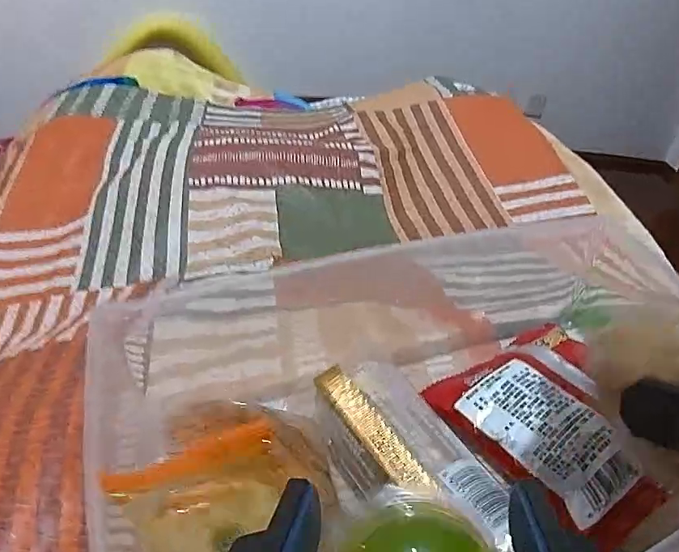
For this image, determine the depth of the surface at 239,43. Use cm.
132
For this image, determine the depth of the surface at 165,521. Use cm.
12
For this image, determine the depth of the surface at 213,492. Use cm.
13
